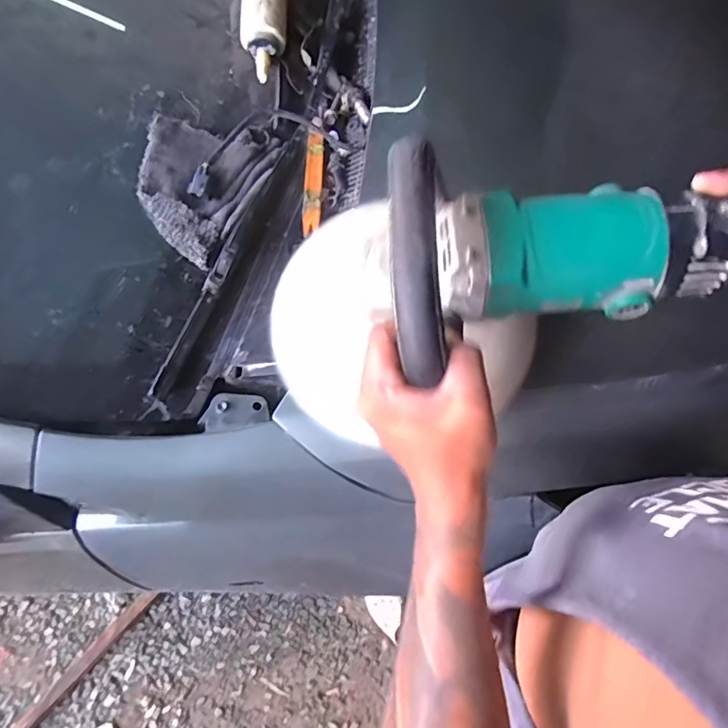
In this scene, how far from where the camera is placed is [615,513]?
0.336 m

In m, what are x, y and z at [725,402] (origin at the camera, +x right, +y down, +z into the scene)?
(0.354, 0.037, 0.445)

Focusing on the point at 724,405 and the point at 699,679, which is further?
the point at 724,405

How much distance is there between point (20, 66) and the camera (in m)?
0.472

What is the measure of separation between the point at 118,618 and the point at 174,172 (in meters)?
1.229

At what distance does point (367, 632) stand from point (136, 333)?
41.91 inches

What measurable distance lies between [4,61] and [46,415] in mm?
370

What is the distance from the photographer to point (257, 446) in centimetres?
46.4

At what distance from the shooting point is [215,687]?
3.850ft

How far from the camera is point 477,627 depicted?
0.888ft

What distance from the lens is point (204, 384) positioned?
482 mm

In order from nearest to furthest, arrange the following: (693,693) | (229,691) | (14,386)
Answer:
(693,693)
(14,386)
(229,691)

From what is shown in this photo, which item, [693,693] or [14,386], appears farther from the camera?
[14,386]

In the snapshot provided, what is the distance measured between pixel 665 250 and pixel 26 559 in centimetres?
71.9

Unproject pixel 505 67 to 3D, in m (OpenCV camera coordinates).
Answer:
(0.218, -0.457, 0.699)

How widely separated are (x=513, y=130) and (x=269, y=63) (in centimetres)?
43.2

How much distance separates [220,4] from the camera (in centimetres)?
59.6

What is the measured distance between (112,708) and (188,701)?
0.650ft

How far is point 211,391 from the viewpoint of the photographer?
0.483 m

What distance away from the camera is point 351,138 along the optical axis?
1.971ft

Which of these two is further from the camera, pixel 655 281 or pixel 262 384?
pixel 262 384

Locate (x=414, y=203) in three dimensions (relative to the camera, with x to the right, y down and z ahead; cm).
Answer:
(2.9, -9.3, 26.2)

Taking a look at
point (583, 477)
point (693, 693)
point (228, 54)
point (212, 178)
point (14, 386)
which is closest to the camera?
point (693, 693)
